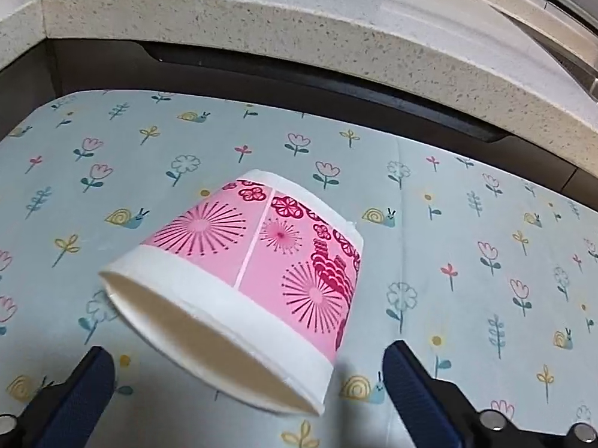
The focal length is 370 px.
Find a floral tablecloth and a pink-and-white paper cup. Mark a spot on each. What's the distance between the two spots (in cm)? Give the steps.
Floral tablecloth: pixel (515, 274), depth ≈ 17.5 cm
Pink-and-white paper cup: pixel (245, 291), depth ≈ 11.3 cm
Offset across the image ≈ 15.9 cm
Depth offset = 17.5 − 11.3 = 6.2 cm
Total distance = √(offset across the image² + depth offset²) = √(15.9² + 6.2²) = 17.1 cm
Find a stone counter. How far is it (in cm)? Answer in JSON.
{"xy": [185, 4], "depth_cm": 21.7}
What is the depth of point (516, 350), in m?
0.145
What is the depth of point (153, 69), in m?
0.262
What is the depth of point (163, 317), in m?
0.123
